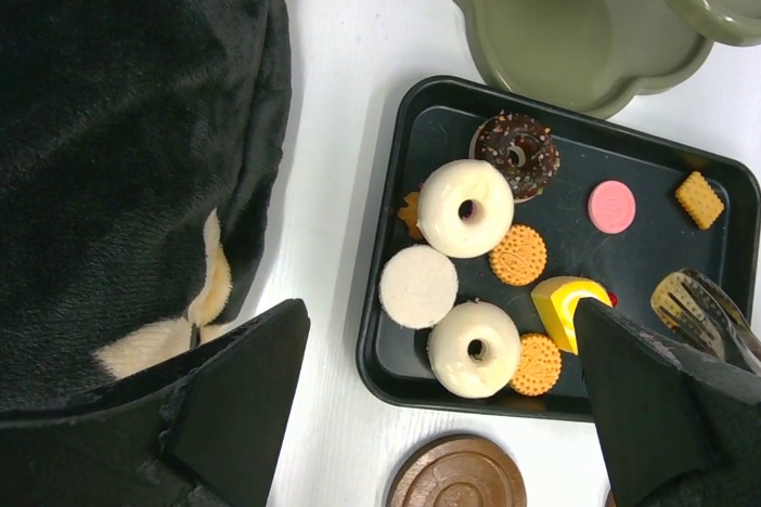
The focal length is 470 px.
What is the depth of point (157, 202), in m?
0.18
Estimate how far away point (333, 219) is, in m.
0.34
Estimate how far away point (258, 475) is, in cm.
10.8
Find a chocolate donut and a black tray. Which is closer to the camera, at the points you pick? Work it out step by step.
Chocolate donut: at (511, 135), depth ≈ 34.9 cm
Black tray: at (626, 260), depth ≈ 41.0 cm
Depths: 34.9 < 41.0
Closer to the camera: chocolate donut
